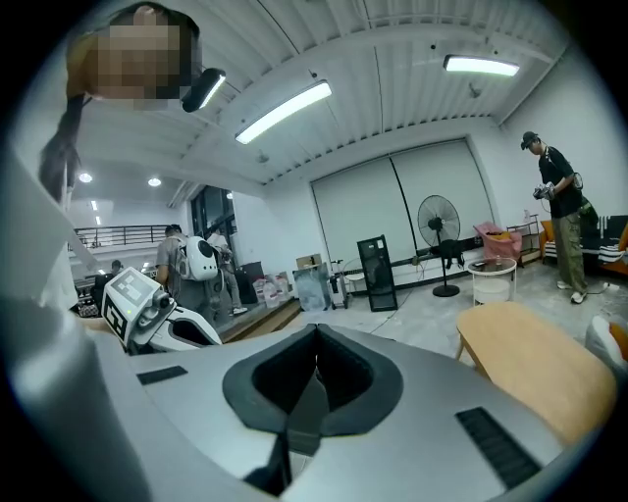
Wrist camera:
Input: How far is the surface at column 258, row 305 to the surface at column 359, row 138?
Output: 3.82 m
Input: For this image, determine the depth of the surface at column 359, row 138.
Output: 2.38 m
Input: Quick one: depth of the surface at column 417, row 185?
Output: 2.37 m
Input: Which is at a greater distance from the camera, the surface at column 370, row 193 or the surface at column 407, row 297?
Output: The surface at column 370, row 193
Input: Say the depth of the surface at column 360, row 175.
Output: 2.77 m
